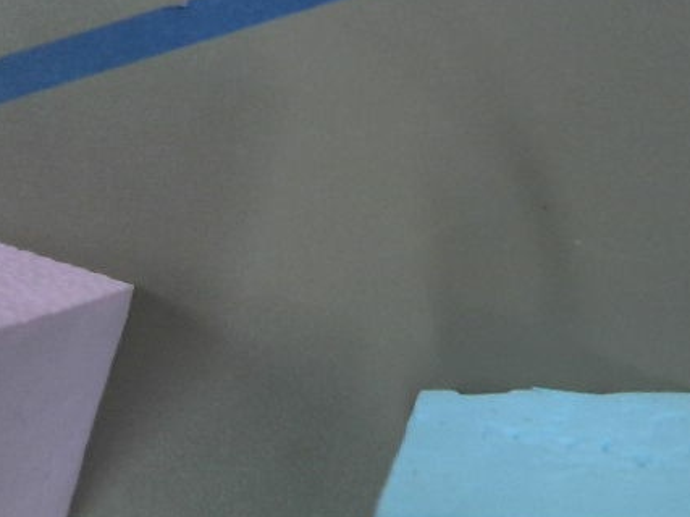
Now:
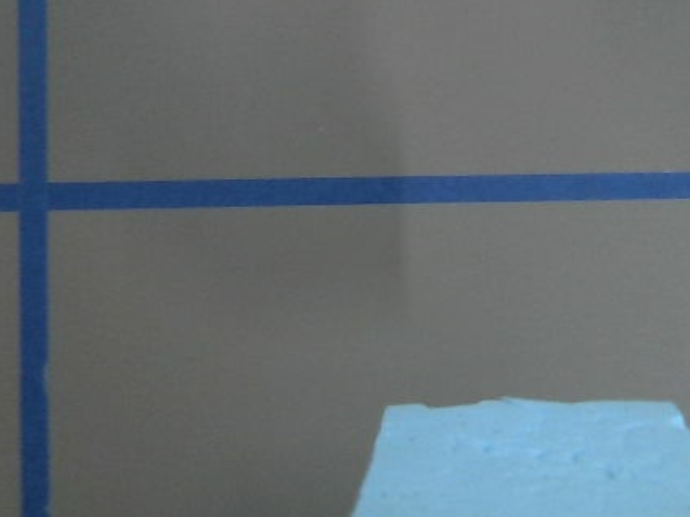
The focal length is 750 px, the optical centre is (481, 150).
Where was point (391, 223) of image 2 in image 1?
out of view
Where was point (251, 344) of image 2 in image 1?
out of view
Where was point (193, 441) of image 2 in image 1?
out of view
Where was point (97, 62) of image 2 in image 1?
out of view
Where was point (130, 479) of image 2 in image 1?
out of view
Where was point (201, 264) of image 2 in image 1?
out of view
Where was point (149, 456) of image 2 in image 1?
out of view
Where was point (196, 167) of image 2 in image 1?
out of view
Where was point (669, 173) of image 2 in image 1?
out of view
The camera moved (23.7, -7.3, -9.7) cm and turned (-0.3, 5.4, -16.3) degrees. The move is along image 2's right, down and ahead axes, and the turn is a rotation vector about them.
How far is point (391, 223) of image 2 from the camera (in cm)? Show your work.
In image 1: out of view, so can't triangulate
Depth by eye ≈ 27.7 cm
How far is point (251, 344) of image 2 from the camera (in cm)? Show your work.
In image 1: out of view, so can't triangulate
Depth by eye ≈ 27.3 cm
